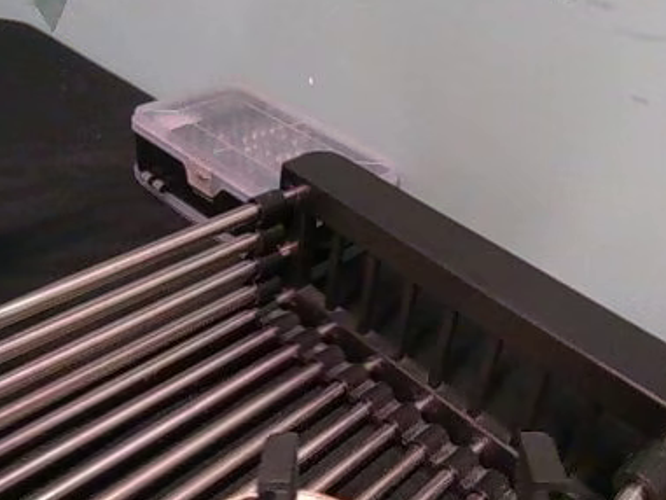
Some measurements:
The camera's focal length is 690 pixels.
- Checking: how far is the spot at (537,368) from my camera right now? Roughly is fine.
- 26cm.
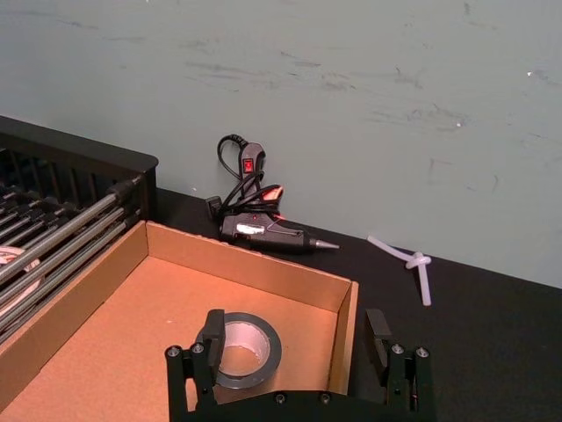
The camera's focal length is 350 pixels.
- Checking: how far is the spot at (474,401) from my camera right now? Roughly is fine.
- 25cm.
